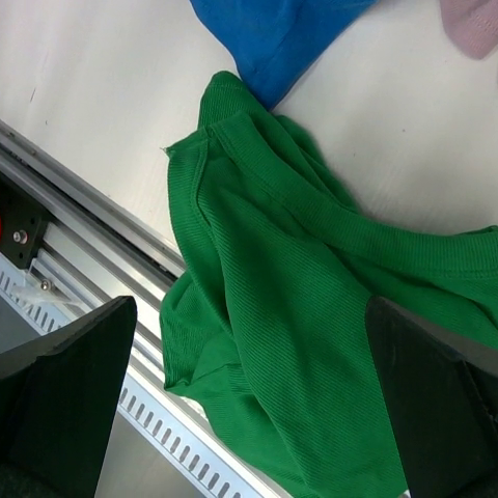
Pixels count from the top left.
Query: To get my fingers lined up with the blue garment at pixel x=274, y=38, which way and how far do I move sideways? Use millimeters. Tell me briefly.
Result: It's 16 mm right.
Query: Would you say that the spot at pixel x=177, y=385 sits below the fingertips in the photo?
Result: Yes.
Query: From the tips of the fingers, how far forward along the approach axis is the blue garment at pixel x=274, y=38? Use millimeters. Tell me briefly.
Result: 193 mm ahead.
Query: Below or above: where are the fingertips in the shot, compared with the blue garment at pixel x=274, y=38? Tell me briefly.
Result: The fingertips appear below the blue garment at pixel x=274, y=38 in the shot.
